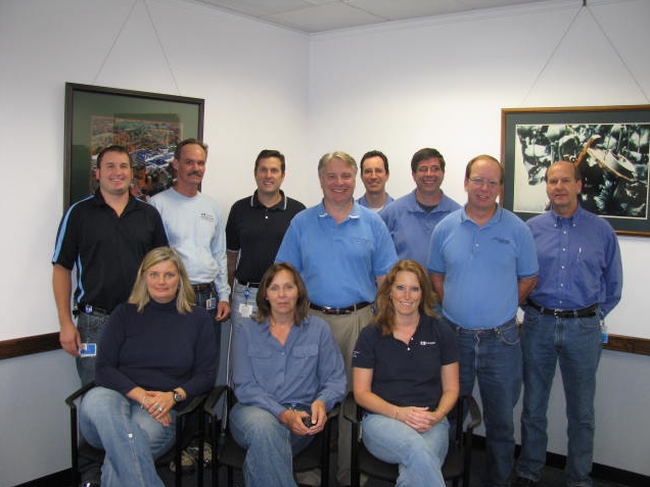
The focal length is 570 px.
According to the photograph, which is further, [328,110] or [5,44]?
[328,110]

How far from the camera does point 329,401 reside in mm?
2548

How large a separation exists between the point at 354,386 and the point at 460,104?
7.15ft

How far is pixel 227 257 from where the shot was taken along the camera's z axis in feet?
12.1

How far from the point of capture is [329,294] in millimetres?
2826

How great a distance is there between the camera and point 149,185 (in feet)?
11.2

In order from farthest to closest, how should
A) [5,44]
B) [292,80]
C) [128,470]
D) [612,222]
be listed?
[292,80]
[612,222]
[5,44]
[128,470]

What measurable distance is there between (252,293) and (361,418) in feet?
3.76

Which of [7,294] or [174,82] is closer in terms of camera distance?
[7,294]

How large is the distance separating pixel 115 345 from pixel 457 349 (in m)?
1.55

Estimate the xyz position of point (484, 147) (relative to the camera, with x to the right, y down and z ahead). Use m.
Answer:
(1.06, -0.64, 3.79)

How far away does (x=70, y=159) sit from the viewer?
9.91 feet

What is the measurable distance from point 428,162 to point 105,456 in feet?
7.39

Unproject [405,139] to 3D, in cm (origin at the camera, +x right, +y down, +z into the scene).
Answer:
(58, -75, 414)

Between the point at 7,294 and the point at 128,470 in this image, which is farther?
the point at 7,294

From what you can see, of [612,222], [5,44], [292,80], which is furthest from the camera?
[292,80]

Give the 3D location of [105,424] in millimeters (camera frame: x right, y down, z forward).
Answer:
(-901, 744, 2356)

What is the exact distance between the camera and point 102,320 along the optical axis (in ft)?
9.08

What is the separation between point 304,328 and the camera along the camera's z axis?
2672 mm

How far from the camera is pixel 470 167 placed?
2.82m

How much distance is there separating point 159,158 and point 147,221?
665mm

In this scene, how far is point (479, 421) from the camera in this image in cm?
237

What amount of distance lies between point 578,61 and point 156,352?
287 cm
